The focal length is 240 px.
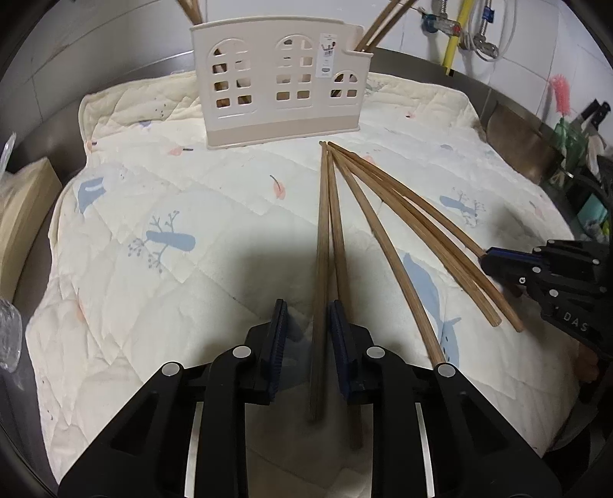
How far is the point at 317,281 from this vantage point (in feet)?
0.450

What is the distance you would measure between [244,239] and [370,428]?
136mm

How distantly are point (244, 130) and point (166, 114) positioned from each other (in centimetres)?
13.8

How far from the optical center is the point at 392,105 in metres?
0.335

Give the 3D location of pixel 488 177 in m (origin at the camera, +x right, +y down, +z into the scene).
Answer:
(0.244, -0.095, 0.242)

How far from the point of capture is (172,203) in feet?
0.565

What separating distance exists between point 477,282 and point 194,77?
371 mm

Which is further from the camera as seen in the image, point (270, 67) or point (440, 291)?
point (270, 67)

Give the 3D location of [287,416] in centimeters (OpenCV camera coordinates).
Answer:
(-1.0, 8.0, 9.0)

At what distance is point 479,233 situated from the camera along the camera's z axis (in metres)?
0.172

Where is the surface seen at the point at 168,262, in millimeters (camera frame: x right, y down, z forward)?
(-94, 10, 138)

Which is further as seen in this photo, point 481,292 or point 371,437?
point 481,292

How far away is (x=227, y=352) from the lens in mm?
75

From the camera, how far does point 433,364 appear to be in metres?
0.105

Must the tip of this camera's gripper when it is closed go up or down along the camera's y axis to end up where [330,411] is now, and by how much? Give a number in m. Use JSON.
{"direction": "down", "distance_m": 0.043}

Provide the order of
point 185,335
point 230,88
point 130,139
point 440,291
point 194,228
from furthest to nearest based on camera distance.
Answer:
point 130,139 → point 230,88 → point 194,228 → point 440,291 → point 185,335

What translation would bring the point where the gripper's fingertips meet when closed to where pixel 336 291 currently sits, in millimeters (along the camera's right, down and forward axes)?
(16, -9, 4)

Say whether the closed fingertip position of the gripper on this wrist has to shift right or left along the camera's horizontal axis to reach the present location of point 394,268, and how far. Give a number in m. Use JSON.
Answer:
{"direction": "right", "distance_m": 0.055}

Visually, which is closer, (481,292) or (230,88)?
(481,292)

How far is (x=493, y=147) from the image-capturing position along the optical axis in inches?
12.23

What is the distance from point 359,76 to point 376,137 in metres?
0.082

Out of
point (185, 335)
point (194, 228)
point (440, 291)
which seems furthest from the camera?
point (194, 228)

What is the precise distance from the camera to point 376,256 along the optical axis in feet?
0.496

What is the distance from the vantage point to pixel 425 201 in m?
0.182

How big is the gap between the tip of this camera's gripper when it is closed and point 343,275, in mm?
30

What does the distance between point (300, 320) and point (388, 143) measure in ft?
0.779

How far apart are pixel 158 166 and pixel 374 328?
252mm
